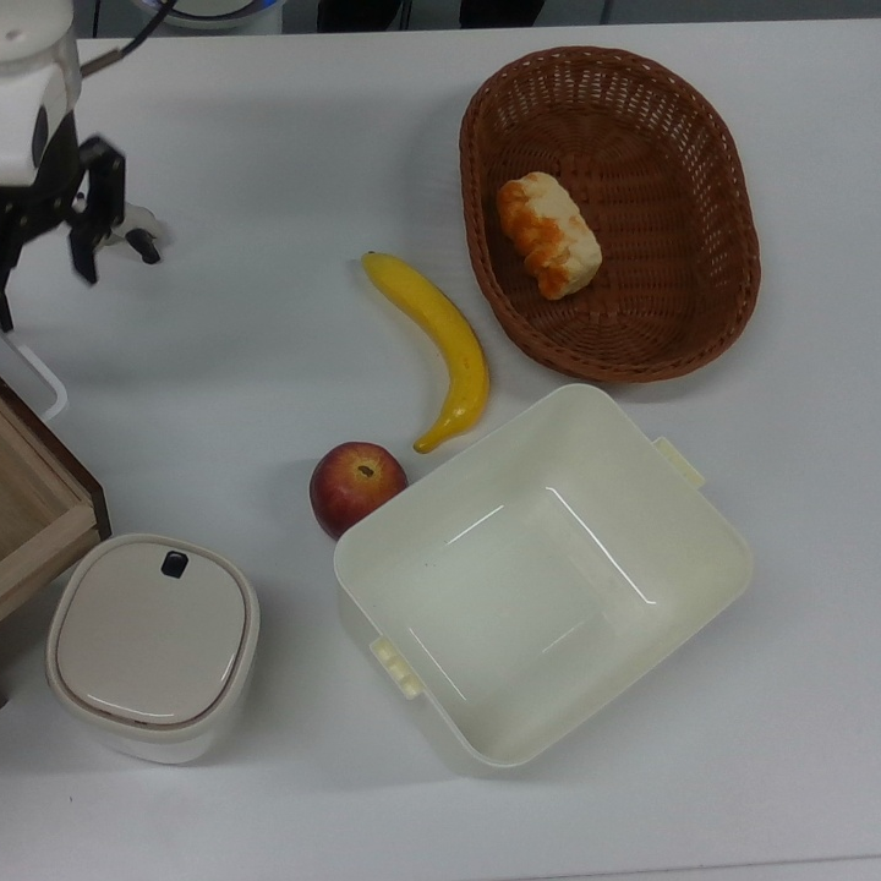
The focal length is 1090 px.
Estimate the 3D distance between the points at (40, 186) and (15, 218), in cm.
4.2
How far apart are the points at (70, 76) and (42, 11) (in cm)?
4.6
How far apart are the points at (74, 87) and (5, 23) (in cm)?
6.5
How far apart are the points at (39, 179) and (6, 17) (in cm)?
10.9
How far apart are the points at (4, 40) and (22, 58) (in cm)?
1.4
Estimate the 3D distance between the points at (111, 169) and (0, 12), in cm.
17.5
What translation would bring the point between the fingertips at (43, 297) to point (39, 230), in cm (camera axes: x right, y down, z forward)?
1.3, -3.4, -6.5
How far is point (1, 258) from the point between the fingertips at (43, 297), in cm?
8.0
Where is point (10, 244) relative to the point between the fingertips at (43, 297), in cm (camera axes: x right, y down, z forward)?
-0.1, -2.2, -8.3
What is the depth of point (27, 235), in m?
0.679
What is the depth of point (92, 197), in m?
0.737
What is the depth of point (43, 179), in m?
0.630
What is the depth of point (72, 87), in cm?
59.9
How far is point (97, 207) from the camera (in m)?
0.737
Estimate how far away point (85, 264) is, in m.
0.757
